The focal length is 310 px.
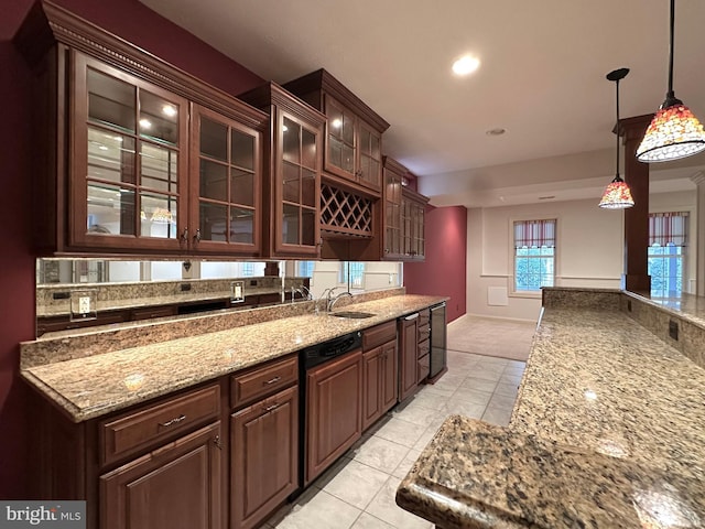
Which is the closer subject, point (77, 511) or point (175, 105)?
point (77, 511)

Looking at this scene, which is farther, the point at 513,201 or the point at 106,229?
the point at 513,201

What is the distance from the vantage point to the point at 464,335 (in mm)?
5918

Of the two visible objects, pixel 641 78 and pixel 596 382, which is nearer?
pixel 596 382

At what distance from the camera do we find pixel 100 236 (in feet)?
4.23

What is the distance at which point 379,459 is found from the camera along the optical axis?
7.16 feet

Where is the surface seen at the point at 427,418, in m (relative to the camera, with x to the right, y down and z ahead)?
(0.68, 1.38, 2.76)

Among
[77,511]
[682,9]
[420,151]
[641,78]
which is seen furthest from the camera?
[420,151]

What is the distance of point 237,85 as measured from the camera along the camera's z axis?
7.26 feet

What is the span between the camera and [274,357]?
5.08ft

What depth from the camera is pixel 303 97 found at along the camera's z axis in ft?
8.05

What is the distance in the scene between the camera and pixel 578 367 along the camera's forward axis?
4.25 feet

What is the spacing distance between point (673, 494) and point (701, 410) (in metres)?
0.73

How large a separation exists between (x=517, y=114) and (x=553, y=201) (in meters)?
4.54

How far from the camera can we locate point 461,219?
720 centimetres

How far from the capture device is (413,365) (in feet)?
10.1

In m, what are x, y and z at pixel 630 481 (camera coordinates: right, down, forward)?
(0.43, 0.34, 0.48)

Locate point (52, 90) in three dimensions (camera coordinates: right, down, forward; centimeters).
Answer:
(-116, -67, 119)

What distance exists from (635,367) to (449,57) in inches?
82.7

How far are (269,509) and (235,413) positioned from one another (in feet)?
1.95

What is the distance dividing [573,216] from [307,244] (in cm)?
655

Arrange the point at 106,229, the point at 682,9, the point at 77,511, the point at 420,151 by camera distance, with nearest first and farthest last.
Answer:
the point at 77,511 < the point at 106,229 < the point at 682,9 < the point at 420,151

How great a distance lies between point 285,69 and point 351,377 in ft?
7.52
